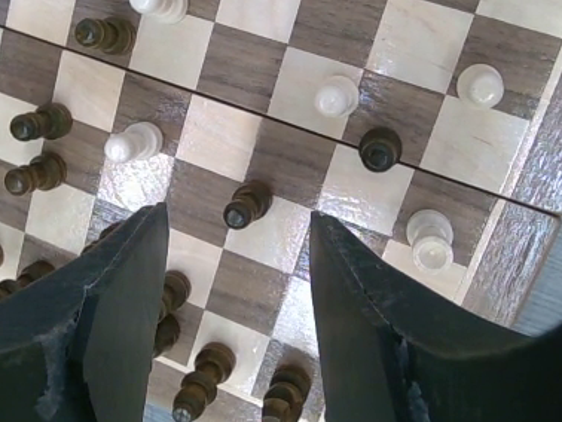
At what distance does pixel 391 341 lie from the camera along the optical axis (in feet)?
0.237

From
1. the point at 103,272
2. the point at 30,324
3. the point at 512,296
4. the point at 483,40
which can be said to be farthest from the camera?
the point at 512,296

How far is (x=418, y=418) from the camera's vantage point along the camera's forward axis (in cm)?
6.2

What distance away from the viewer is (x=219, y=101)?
22.8 centimetres

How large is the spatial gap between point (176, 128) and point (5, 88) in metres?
0.083

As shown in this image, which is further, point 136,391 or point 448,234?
point 448,234

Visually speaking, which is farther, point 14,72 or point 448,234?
point 14,72

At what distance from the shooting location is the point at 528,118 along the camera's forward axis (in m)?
0.208

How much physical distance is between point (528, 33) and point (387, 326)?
16.0 cm

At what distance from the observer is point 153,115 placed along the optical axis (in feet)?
0.772

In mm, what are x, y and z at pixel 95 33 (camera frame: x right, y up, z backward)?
(-68, 65, -205)

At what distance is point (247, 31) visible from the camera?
0.219 m

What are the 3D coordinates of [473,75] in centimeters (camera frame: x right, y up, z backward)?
(6.4, 4.6, -19.4)

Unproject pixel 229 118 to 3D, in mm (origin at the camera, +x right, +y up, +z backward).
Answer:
(-21, 37, -229)

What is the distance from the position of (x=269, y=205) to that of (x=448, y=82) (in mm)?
82

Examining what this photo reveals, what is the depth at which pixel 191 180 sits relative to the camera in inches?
9.42

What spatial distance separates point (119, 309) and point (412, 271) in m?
0.153

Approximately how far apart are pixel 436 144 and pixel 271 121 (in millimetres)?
62

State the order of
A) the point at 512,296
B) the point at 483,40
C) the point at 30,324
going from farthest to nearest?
the point at 512,296, the point at 483,40, the point at 30,324

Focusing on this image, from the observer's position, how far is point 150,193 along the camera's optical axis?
0.803 feet

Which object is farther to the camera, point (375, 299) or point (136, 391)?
point (136, 391)

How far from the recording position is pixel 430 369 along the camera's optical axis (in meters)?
0.056

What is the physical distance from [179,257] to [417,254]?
10.3 cm
